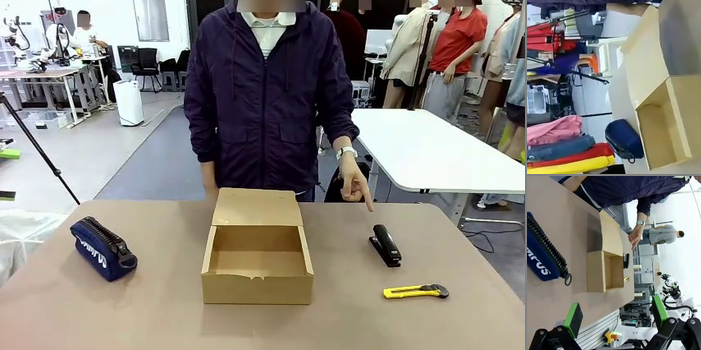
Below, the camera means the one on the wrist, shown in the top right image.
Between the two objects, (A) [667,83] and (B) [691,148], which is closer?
(B) [691,148]

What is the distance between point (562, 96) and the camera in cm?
738.3

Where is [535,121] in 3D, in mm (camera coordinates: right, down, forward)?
(-680, 287, 2329)

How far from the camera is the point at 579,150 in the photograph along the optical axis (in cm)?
215.3

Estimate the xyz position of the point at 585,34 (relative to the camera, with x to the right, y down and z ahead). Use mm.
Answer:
(-445, -803, 4227)

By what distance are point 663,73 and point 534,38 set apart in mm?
4175

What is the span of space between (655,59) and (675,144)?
26.1 centimetres

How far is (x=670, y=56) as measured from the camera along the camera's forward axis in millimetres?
743

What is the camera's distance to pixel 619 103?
1.18 m

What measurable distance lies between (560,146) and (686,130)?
174.2cm

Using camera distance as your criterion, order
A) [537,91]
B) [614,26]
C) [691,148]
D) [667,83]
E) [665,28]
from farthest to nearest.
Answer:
[537,91] > [614,26] > [665,28] > [667,83] > [691,148]

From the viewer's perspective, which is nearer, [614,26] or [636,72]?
[636,72]

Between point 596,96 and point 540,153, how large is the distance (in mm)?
2842

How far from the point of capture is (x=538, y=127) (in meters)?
2.27

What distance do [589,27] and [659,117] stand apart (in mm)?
3585

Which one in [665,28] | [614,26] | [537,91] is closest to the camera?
[665,28]

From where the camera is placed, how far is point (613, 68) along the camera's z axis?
308.2cm

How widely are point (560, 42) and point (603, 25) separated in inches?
30.75

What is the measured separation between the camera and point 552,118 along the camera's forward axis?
239.5 centimetres

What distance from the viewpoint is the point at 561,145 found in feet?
7.10

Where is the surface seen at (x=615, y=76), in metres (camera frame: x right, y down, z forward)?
(0.006, -0.047, 1.199)

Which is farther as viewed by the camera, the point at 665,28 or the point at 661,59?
the point at 665,28

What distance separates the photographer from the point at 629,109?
3.530 ft
